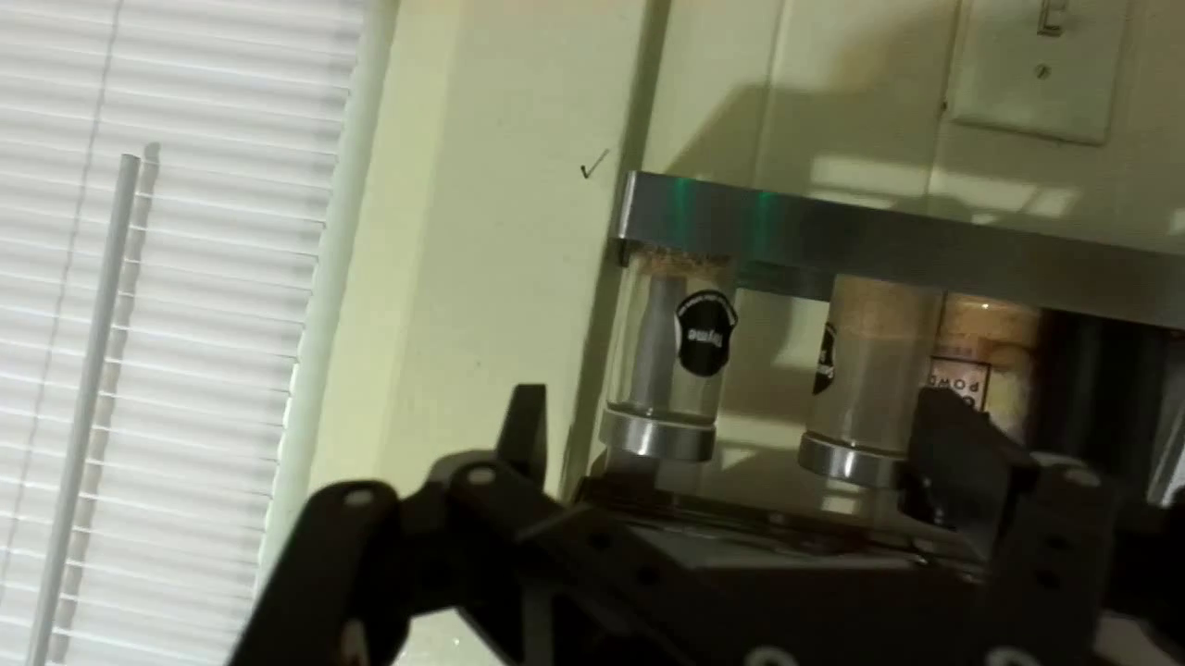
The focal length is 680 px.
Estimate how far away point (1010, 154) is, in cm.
32.3
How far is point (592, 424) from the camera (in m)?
0.326
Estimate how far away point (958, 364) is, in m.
0.277
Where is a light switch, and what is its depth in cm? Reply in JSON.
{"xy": [1039, 47], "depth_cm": 31.9}
